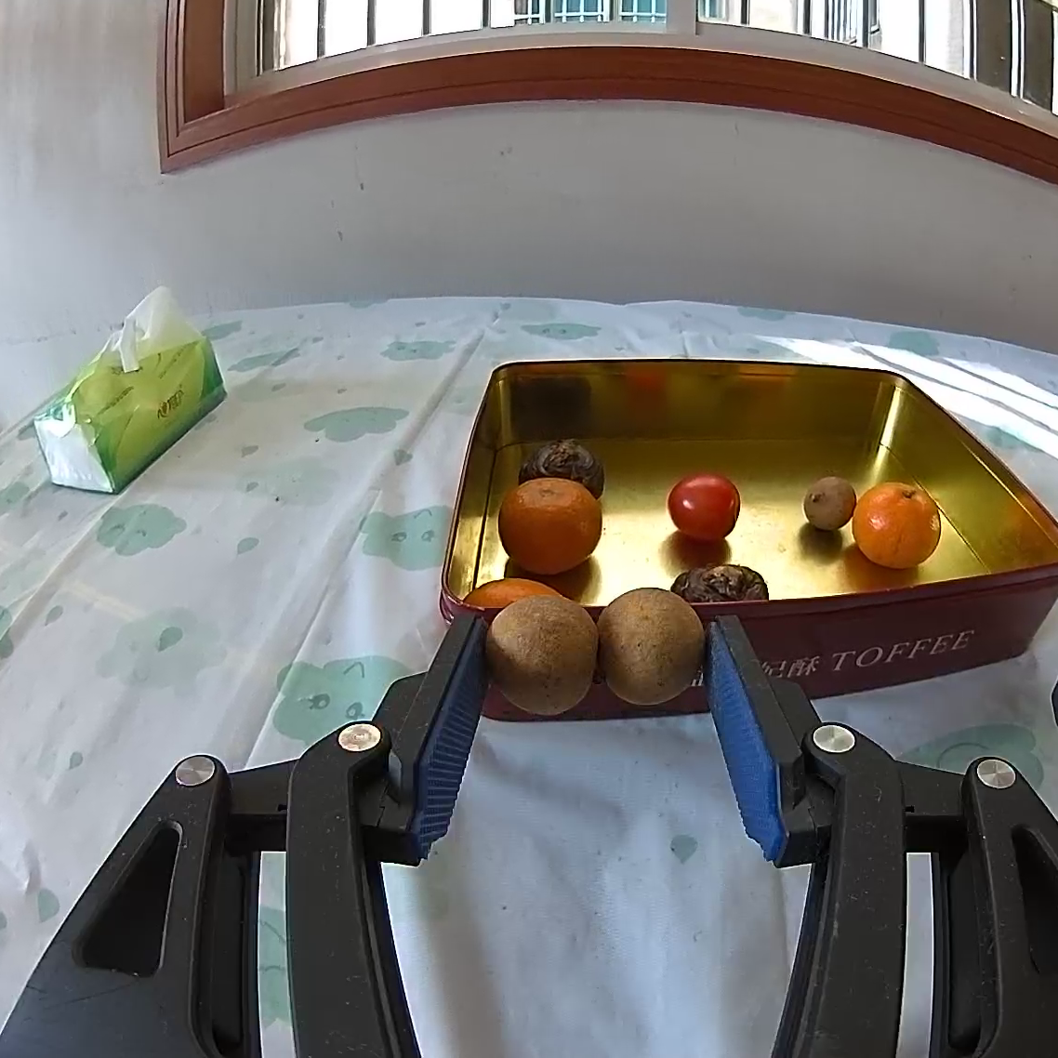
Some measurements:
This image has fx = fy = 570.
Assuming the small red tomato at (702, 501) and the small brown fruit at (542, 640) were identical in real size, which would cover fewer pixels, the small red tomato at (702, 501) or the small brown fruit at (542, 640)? the small red tomato
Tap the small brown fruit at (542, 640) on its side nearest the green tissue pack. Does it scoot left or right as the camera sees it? right
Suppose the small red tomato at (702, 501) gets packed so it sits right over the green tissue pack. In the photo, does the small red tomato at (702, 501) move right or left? left
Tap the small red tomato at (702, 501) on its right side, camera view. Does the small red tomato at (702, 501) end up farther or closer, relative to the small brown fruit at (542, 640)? closer
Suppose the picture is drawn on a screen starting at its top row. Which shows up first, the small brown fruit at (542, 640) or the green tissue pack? the green tissue pack
